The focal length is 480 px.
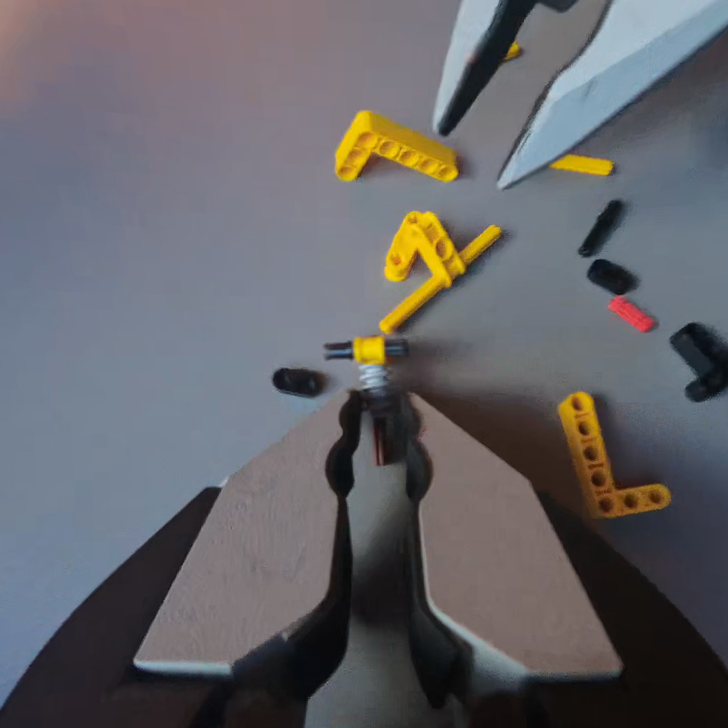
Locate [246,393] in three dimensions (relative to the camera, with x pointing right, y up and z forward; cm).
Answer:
(-3.7, -1.1, 15.7)

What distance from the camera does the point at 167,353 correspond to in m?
0.162

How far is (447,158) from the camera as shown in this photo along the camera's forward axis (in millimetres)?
183

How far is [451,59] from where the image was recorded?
148mm

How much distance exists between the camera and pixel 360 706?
0.121 m

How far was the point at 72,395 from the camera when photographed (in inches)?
6.14

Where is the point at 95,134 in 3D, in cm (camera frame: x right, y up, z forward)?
(-9.6, 7.9, 19.5)

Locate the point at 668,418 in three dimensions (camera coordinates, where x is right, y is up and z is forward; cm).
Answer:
(10.1, -1.9, 15.5)

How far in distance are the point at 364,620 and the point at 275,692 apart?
0.073 meters

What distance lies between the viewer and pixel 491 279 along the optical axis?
174 millimetres

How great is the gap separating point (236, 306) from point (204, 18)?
0.410 feet

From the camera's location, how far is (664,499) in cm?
13.8

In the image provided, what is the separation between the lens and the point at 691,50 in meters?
0.123

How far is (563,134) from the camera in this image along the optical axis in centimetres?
13.9
